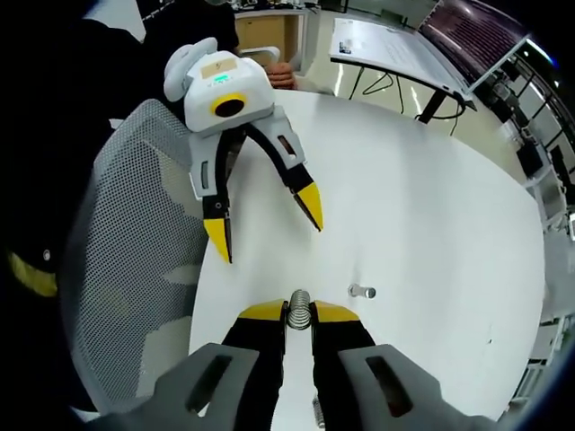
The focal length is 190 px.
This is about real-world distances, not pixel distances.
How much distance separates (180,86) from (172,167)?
5.19 inches

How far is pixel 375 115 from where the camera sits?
328 millimetres

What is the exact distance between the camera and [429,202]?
26.6cm

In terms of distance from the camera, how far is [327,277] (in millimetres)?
231

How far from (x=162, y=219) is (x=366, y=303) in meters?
0.287

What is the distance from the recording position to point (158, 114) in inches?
6.17

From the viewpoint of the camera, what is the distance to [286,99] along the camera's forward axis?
33.9 centimetres

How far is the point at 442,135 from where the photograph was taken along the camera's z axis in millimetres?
324

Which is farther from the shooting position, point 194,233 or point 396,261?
point 194,233

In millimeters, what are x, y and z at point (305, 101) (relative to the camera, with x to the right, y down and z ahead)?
(22, -241, 337)

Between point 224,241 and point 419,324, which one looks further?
point 419,324

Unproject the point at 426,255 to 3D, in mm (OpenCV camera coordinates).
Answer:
(203, 57, 237)

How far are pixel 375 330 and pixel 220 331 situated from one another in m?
0.206

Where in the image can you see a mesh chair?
[136, 270]

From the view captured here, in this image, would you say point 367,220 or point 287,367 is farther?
point 367,220

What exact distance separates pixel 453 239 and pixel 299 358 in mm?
310

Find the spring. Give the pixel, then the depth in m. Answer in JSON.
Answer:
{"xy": [300, 301], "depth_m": 0.120}

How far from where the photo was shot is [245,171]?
28.0 centimetres

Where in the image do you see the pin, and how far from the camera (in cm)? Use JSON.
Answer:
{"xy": [361, 291], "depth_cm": 18.4}

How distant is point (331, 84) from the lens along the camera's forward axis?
4.616 feet
